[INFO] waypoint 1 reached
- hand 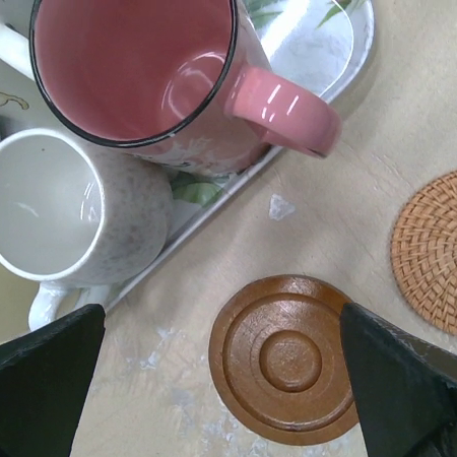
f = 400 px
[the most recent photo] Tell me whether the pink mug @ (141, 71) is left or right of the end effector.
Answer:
left
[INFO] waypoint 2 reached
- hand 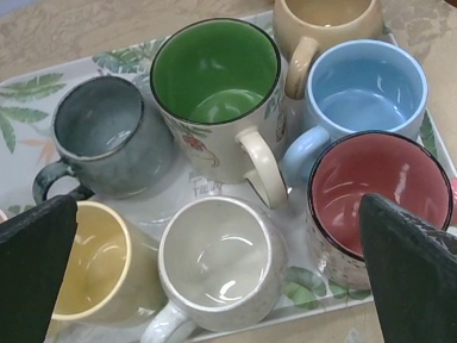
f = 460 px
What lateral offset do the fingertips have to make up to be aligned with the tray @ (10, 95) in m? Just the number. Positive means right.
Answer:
-0.249
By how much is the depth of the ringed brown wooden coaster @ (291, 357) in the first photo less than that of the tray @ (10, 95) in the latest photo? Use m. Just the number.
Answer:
0.262
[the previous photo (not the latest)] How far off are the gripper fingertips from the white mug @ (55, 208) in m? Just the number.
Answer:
0.163
